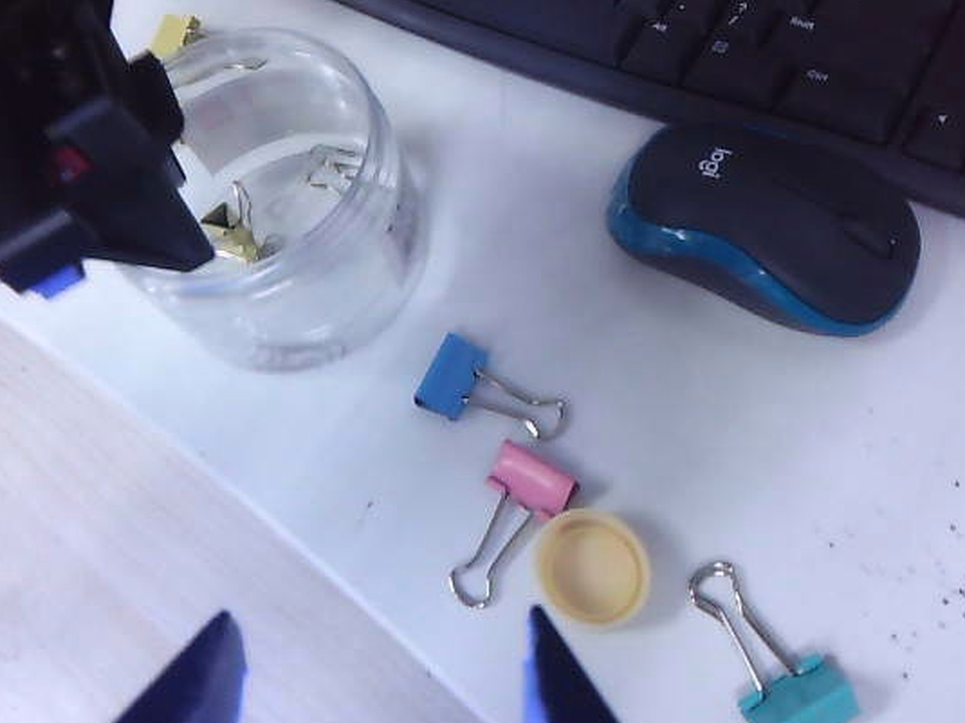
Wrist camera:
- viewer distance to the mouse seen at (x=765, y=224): 24.9cm
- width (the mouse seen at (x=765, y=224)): 5.4cm
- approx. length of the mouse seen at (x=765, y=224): 9.4cm
